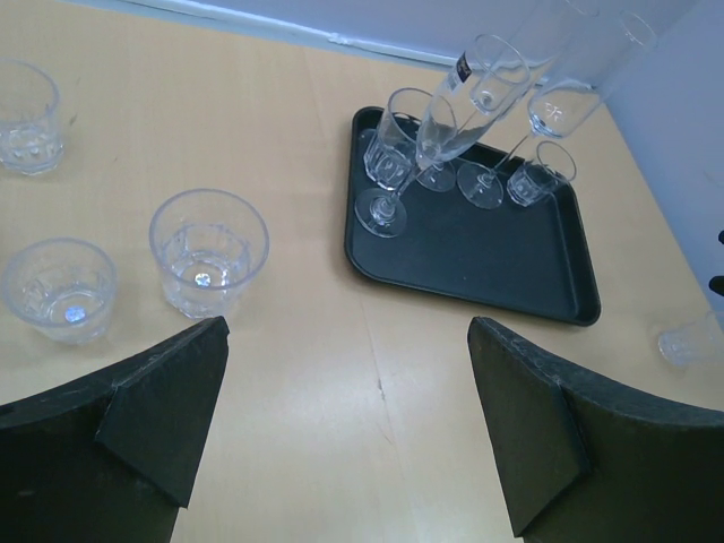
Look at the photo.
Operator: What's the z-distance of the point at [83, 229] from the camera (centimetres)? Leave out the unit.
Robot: 37.3
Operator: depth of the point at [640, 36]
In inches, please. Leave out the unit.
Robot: 15.2
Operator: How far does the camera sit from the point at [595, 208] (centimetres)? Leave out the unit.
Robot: 67.9
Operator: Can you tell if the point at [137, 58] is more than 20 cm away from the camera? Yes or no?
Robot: Yes.
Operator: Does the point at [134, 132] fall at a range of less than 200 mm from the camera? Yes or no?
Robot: No.
